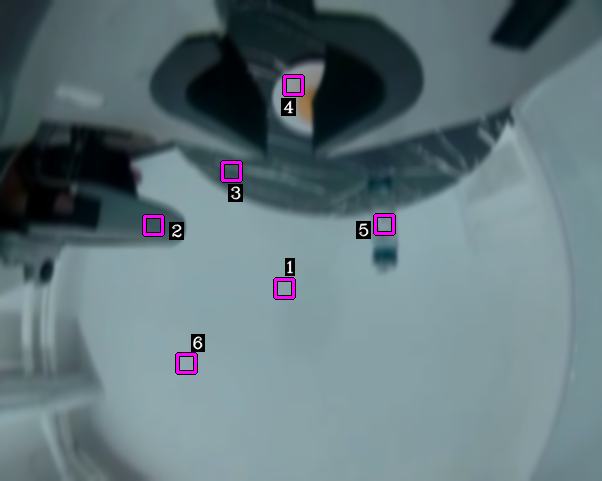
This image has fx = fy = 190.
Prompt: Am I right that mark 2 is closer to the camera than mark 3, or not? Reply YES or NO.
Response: YES

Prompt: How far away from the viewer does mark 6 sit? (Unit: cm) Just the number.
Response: 78.2

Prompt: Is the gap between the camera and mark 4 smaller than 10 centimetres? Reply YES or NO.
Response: NO

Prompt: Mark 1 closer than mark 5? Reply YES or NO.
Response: NO

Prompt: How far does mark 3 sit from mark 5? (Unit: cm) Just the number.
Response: 47.7

